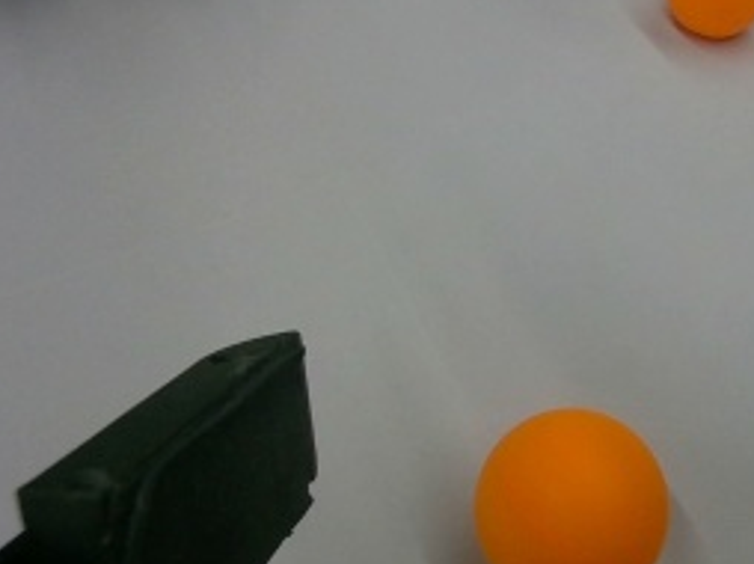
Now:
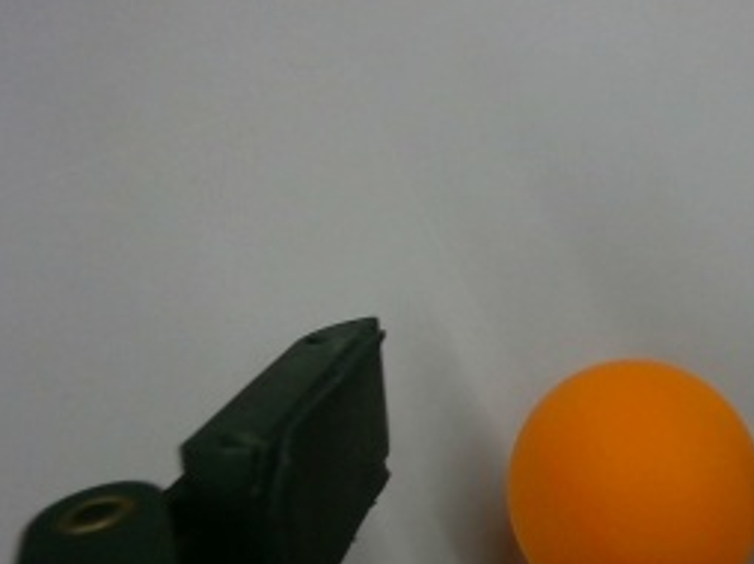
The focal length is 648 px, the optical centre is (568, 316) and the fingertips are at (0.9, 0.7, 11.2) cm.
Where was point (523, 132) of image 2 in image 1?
[487, 227]
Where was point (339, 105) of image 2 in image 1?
[333, 206]
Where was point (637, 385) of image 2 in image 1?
[574, 424]
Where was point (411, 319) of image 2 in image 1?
[391, 376]
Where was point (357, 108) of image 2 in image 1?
[348, 208]
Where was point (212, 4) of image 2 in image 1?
[227, 124]
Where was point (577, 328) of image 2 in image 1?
[530, 383]
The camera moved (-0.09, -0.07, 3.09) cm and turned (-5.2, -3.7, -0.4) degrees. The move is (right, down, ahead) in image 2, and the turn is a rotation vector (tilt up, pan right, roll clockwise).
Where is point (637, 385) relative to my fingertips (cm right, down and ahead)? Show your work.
In image 1: (574, 424)
Lens distortion: small
With the camera's turn undone = (574, 424) rotated by (5.2, 3.7, 0.4) degrees = (615, 365)
Parallax in x = 615 − 637 = -22 px
Pixels from centre = 615 − 568 = 47 px
Depth = (focal length × move right − pixels from centre × move ahead) ÷ parallax = (648 × (-0.09) − 47 × 3.09) ÷ (-22) = (-58.32 − 145.23) ÷ (-22) = -203.55 ÷ (-22) = 9.3 cm
Right of the camera = (x − centre x) × depth ÷ focal length = (637 − 568) × 9.3 ÷ 648 = 1.0 cm
Down from the camera = (y − centre y) × depth ÷ focal length = (385 − 316) × 9.3 ÷ 648 = 1.0 cm
From the fingertips = (right, down, depth) − fingertips = (1.0, 1.0, 9.3) − (0.9, 0.7, 11.2) = (0.1, 0.3, -1.9) cm
Would the fingertips close on that exact spot? yes
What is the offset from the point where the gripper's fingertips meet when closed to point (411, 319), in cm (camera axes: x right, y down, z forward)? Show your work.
In image 1: (391, 376)
Lens distortion: small
With the camera's turn undone = (391, 376) rotated by (5.2, 3.7, 0.4) degrees = (436, 315)
Parallax in x = 436 − 411 = 25 px
Pixels from centre = 436 − 568 = -132 px
Depth = (focal length × move right − pixels from centre × move ahead) ÷ parallax = (648 × (-0.09) − (-132) × 3.09) ÷ 25 = (-58.32 − (-407.88)) ÷ 25 = 349.56 ÷ 25 = 14.0 cm
Right of the camera = (x − centre x) × depth ÷ focal length = (411 − 568) × 14.0 ÷ 648 = -3.4 cm
Down from the camera = (y − centre y) × depth ÷ focal length = (319 − 316) × 14.0 ÷ 648 = 0.1 cm
From the fingertips = (right, down, depth) − fingertips = (-3.4, 0.1, 14.0) − (0.9, 0.7, 11.2) = (-4.3, -0.6, 2.8) cm
Would the fingertips close on that exact spot? no
